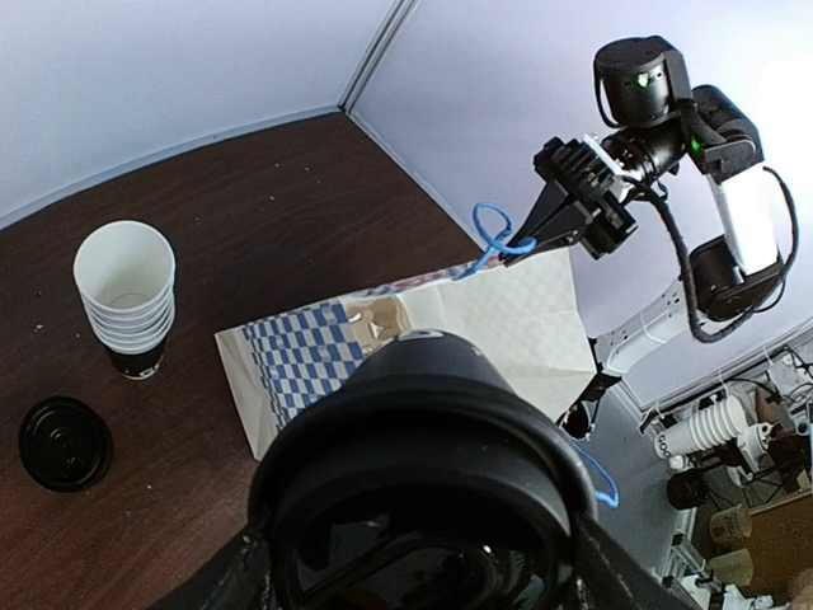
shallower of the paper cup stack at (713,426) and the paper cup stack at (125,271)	the paper cup stack at (125,271)
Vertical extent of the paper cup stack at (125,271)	193 mm
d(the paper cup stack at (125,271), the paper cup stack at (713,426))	1010 mm
